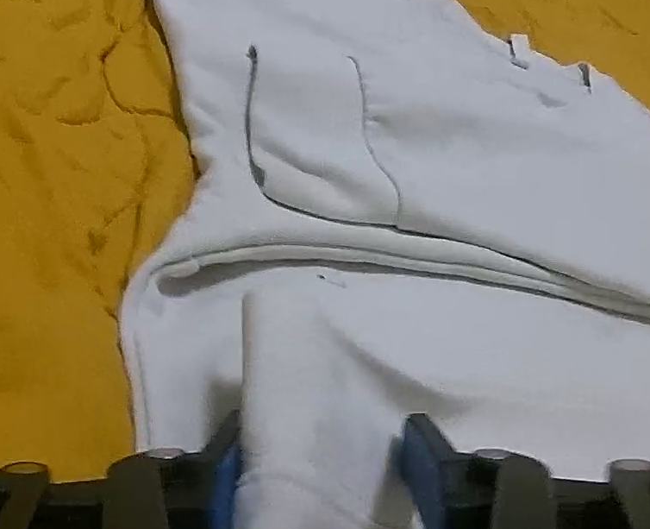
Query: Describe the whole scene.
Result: A white garment, partly folded, lies on a wrinkled mustard-yellow cloth. At the bottom of the view, two dark gripper fingers with blue inner surfaces are on either side of a raised part of the white fabric.
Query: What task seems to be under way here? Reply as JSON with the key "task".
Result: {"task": "folding or handling a garment"}
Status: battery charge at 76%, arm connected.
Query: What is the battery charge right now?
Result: 76%
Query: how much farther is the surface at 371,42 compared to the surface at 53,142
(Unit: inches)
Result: 5.2 inches
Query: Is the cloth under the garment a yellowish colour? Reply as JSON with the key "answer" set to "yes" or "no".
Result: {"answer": "yes"}
